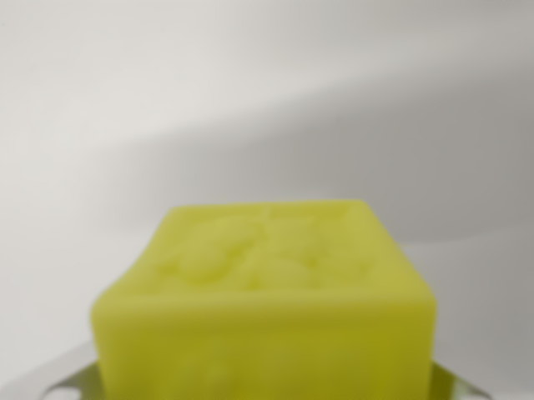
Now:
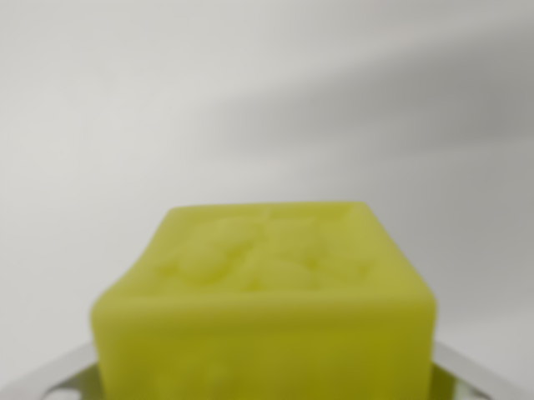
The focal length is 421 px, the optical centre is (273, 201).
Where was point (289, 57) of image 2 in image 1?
[297, 42]
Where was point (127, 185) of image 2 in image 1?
[20, 262]
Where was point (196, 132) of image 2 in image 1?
[134, 174]
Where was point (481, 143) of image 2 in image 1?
out of view
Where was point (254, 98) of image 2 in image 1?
[235, 116]
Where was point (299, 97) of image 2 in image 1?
[313, 113]
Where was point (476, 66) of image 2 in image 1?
out of view
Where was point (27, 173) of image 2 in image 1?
out of view
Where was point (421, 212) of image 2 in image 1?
[520, 307]
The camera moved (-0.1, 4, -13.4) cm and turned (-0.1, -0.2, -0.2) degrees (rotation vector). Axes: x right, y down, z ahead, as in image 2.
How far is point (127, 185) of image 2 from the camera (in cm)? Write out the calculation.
In image 1: (20, 262)
Lens distortion: small
Corrected for the turn = (20, 262) rotated by (0.1, 0.2, 0.2) degrees = (22, 260)
Parallax in x = 22 - 127 = -105 px
Pixels from centre = 22 - 273 = -251 px
Depth = (focal length · move right - pixels from centre · move ahead) / parallax = (421 · (-0.1) - (-251) · (-13.4)) / (-105) = (-42.1 - 3363.4) / (-105) = -3405.5 / (-105) = 32.4 cm
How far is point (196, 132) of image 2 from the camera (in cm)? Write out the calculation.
In image 1: (134, 174)
Lens distortion: small
Corrected for the turn = (134, 174) rotated by (0.1, 0.2, 0.2) degrees = (136, 173)
Parallax in x = 136 - 196 = -60 px
Pixels from centre = 136 - 273 = -137 px
Depth = (focal length · move right - pixels from centre · move ahead) / parallax = (421 · (-0.1) - (-137) · (-13.4)) / (-60) = (-42.1 - 1835.8) / (-60) = -1877.9 / (-60) = 31.3 cm
